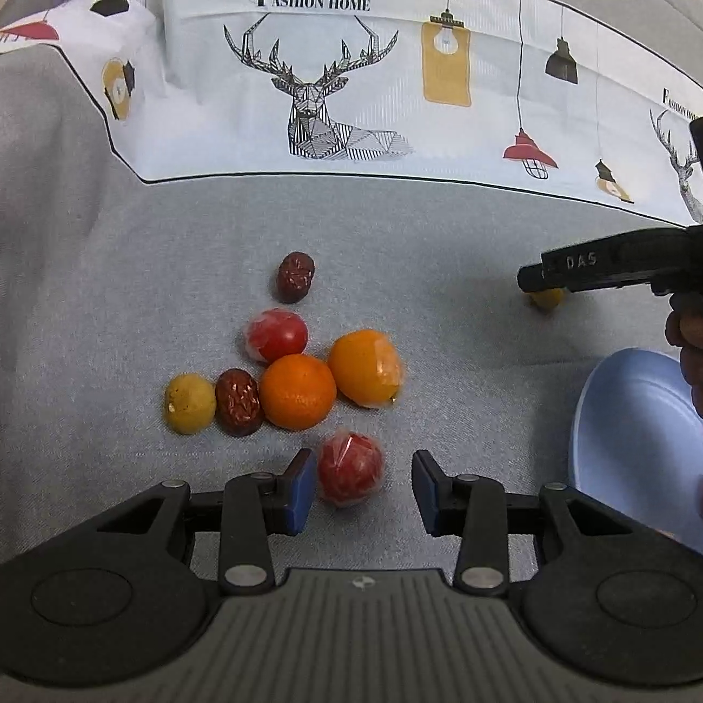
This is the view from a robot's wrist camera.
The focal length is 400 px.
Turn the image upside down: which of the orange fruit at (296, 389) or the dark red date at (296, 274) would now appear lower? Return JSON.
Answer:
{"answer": "the dark red date"}
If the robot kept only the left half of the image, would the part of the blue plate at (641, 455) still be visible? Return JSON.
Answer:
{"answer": "no"}
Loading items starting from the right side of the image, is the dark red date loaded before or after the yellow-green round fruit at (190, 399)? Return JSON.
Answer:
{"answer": "before"}
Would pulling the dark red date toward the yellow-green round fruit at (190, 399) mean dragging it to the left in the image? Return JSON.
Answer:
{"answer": "yes"}
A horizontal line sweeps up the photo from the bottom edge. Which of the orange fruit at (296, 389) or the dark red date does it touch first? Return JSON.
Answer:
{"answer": "the orange fruit"}
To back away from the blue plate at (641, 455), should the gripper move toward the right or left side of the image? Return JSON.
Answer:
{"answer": "left"}
